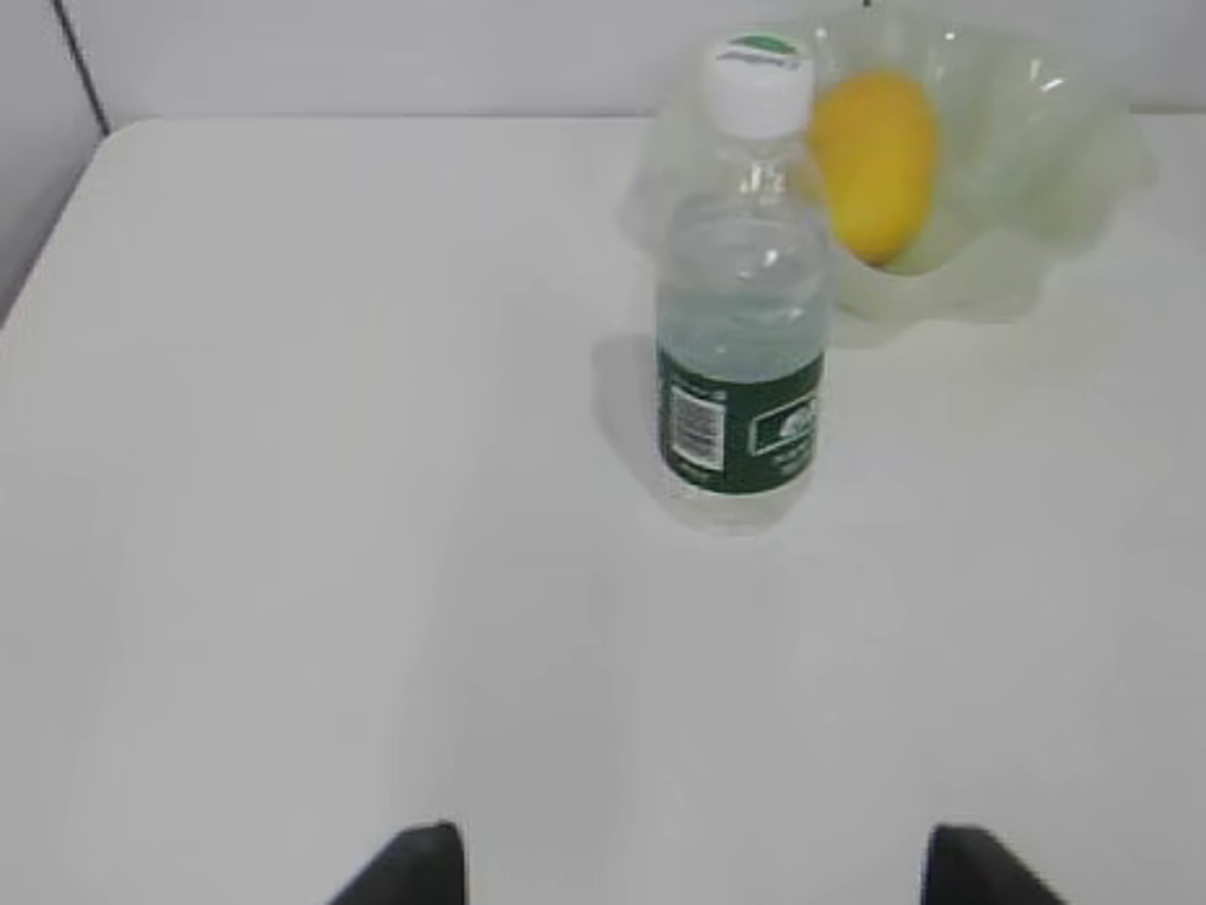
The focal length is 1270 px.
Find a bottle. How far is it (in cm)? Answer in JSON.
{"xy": [745, 296], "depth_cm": 39.9}
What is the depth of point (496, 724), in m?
0.421
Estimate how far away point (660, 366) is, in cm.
43.5
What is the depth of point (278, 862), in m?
0.388
